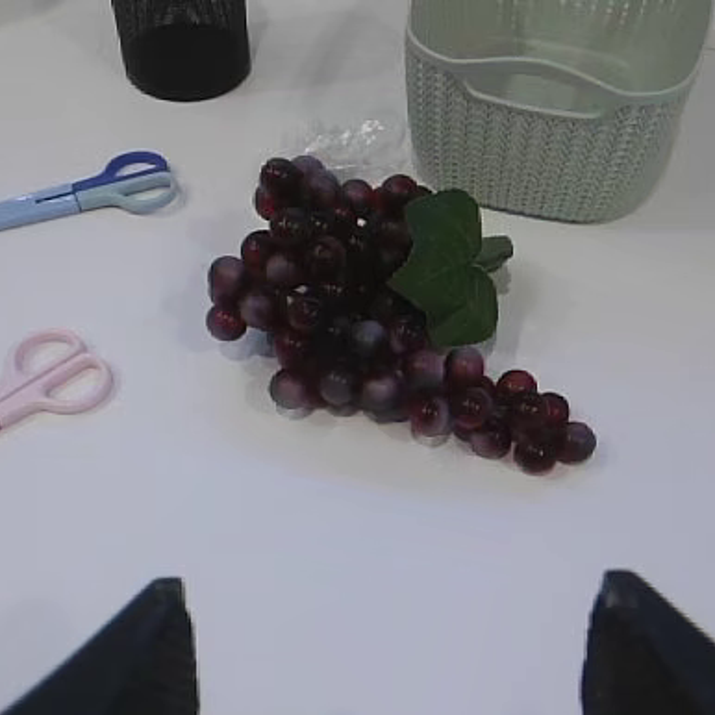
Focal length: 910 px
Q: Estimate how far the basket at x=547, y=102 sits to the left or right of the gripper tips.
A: right: 87mm
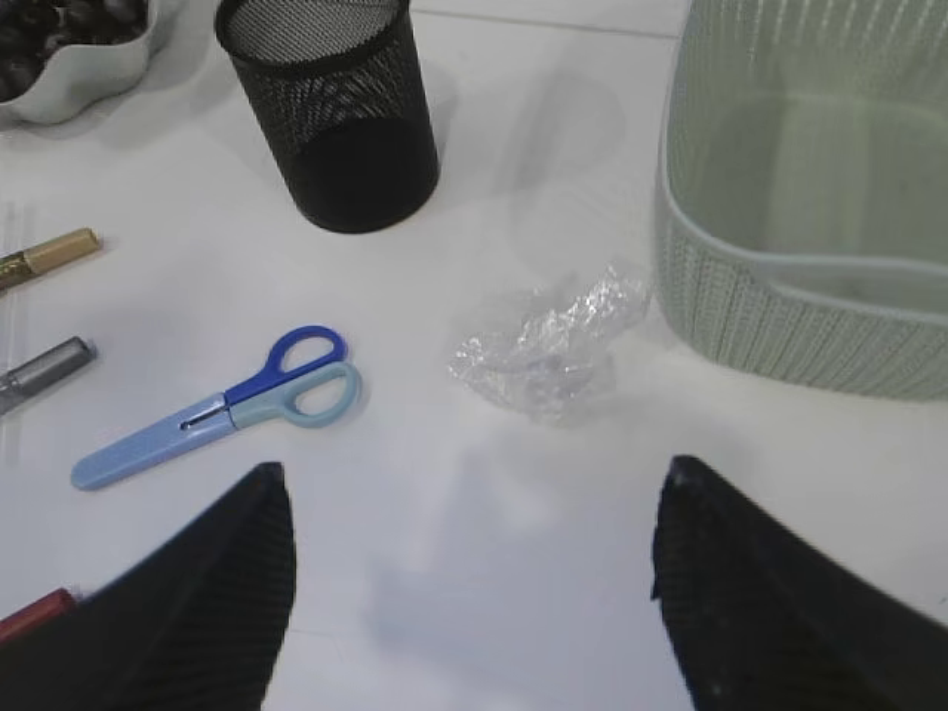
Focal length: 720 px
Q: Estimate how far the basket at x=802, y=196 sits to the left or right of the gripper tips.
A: right: 162mm
